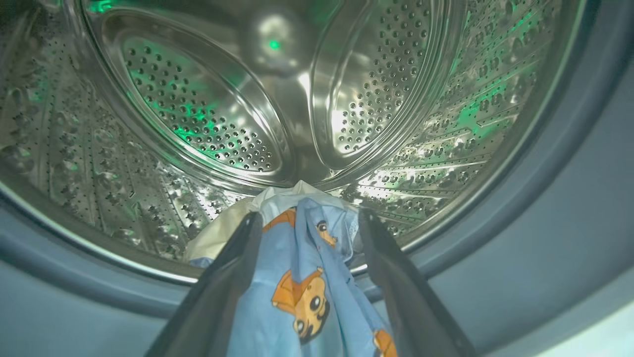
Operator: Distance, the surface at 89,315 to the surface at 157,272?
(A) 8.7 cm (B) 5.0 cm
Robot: (B)
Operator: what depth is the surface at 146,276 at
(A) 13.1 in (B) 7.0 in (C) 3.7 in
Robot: (B)
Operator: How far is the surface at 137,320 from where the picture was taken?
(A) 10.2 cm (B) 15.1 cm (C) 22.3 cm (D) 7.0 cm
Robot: (B)
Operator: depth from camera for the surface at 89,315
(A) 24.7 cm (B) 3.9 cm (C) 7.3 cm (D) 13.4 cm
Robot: (D)
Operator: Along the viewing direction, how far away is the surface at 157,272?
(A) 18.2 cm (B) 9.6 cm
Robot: (A)
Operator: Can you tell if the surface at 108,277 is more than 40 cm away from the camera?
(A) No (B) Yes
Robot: (A)
